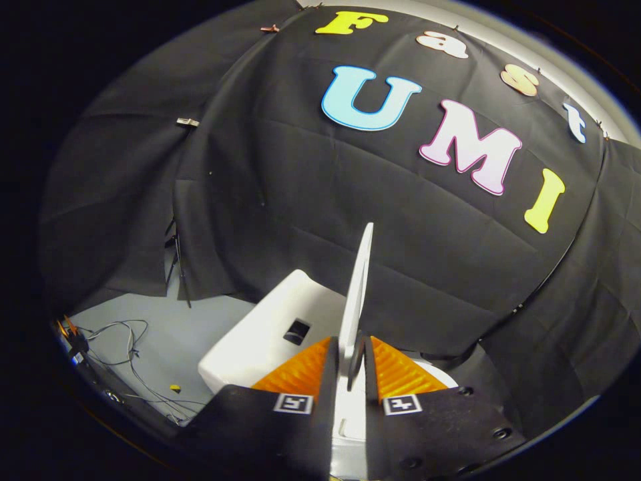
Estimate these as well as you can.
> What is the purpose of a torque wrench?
A torque wrench is used to tighten a fastener to a specified torque.
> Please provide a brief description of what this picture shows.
A wide-angle view shows a gripper with orange fingers in front of a white object, with black fabric bearing colourful letters hanging behind it.
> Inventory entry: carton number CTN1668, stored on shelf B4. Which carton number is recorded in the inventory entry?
CTN1668
> Between the spot at (311,244) and the spot at (265,304), which is nearer the lens?
The spot at (265,304).
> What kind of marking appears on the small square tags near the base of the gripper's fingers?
The tags bear black-and-white geometric patterns resembling fiducial markers.
> Is the point located at (182,274) more in the foreground than the point located at (261,335)? Yes or no?
No.
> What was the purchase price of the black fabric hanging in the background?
The photo cannot show that.
